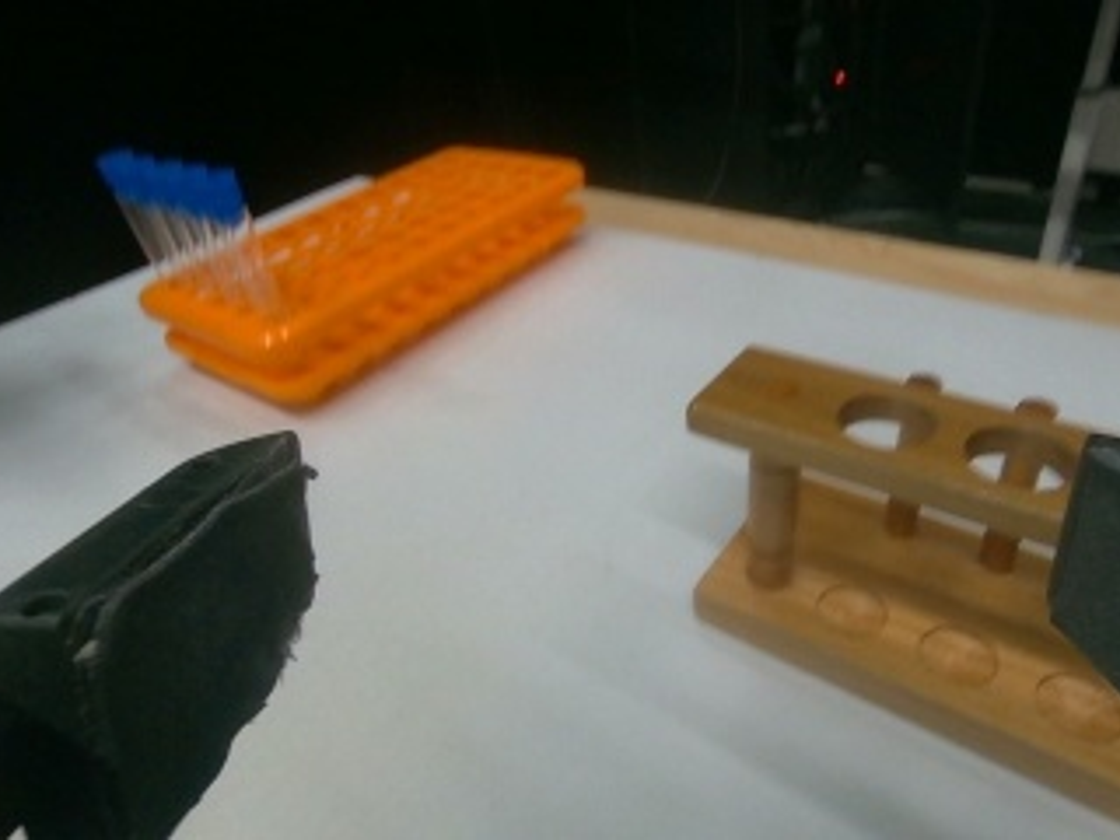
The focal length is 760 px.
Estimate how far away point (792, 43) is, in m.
1.85
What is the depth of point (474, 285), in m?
0.43
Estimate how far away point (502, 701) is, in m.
0.23
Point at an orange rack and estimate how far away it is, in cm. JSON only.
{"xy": [397, 253], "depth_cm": 39.7}
